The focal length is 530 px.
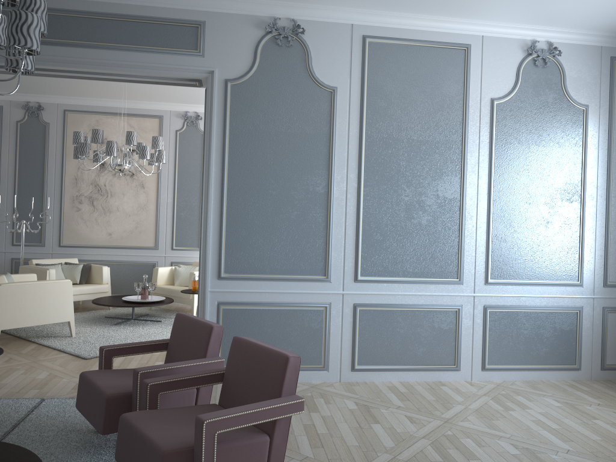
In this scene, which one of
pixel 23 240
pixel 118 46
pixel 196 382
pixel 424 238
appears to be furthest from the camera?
pixel 23 240

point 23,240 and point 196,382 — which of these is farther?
point 23,240

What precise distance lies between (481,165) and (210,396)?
8.73ft

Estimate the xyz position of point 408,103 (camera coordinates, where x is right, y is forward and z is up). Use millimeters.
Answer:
(761, 4028, 891)

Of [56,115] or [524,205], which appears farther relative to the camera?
[56,115]

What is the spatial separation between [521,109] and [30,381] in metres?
4.13

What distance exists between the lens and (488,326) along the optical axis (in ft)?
13.5

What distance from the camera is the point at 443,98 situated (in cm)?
407

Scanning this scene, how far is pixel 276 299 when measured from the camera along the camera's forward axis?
12.8ft

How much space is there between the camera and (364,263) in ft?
13.1

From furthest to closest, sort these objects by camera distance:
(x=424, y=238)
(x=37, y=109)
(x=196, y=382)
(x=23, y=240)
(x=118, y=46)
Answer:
1. (x=37, y=109)
2. (x=23, y=240)
3. (x=424, y=238)
4. (x=118, y=46)
5. (x=196, y=382)

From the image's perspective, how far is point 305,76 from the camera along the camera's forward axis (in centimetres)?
392

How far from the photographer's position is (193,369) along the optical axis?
8.50 ft

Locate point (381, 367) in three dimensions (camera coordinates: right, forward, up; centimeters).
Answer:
(55, 399, -109)

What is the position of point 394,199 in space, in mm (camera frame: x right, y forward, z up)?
(649, 4010, 167)

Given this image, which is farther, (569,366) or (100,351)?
(569,366)

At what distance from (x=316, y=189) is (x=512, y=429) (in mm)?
2014

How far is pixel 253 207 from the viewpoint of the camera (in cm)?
386

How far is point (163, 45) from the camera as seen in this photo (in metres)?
3.77

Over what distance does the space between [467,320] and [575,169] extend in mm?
1480

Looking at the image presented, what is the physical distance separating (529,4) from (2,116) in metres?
6.48

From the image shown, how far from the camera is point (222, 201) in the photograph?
150 inches

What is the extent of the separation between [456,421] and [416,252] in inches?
49.9
